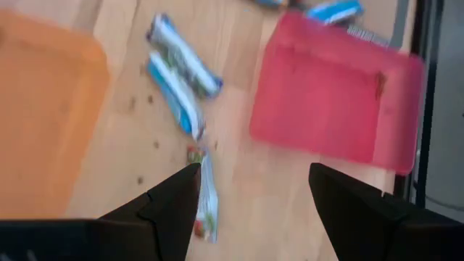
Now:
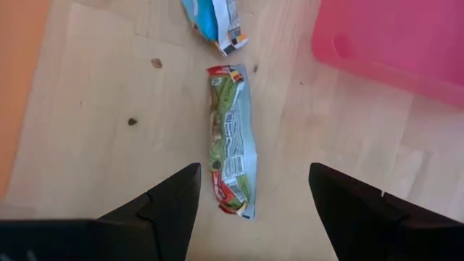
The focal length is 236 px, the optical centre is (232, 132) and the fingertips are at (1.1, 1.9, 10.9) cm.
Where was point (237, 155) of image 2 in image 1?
[205, 201]
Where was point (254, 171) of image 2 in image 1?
[216, 210]
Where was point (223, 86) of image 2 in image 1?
[195, 158]
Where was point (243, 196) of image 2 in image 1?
[209, 227]
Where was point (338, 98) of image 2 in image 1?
[270, 163]
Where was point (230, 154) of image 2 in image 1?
[201, 200]
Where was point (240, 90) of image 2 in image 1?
[205, 161]
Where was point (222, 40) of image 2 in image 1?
[194, 132]
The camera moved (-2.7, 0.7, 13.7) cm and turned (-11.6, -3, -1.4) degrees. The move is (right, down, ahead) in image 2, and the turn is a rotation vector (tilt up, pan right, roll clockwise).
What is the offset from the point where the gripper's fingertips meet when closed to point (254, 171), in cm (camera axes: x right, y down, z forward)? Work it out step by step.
In image 1: (216, 210)
Lens distortion: small, but the shift is too small to rely on once the turn is undone
Estimated depth: about 20.3 cm
Right of the camera = (x - centre x) * depth / focal length = (254 - 232) * 20.3 / 236 = 1.9 cm
Down from the camera = (y - centre y) * depth / focal length = (171 - 132) * 20.3 / 236 = 3.4 cm
From the fingertips = (right, down, depth) - fingertips = (1.9, 3.4, 20.3) - (1.1, 1.9, 10.9) = (0.8, 1.5, 9.4) cm
If I closed now, would that point be between the fingertips? no
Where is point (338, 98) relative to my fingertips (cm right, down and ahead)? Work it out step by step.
In image 1: (270, 163)
Lens distortion: small
With the camera's turn undone = (270, 163) rotated by (11.6, 3, 1.4) degrees = (282, 116)
Shift in x = 282 - 338 = -56 px
Pixels from centre = 282 - 232 = 50 px
Depth = (focal length * move right - pixels from centre * move ahead) / shift = (236 * (-2.7) - 50 * 13.7) / (-56) = (-637.2 - 685) / (-56) = -1322.2 / (-56) = 23.6 cm
Right of the camera = (x - centre x) * depth / focal length = (338 - 232) * 23.6 / 236 = 10.6 cm
Down from the camera = (y - centre y) * depth / focal length = (98 - 132) * 23.6 / 236 = -3.4 cm
From the fingertips = (right, down, depth) - fingertips = (10.6, -3.4, 23.6) - (1.1, 1.9, 10.9) = (9.5, -5.3, 12.7) cm
If I closed now, would that point be between the fingertips? no
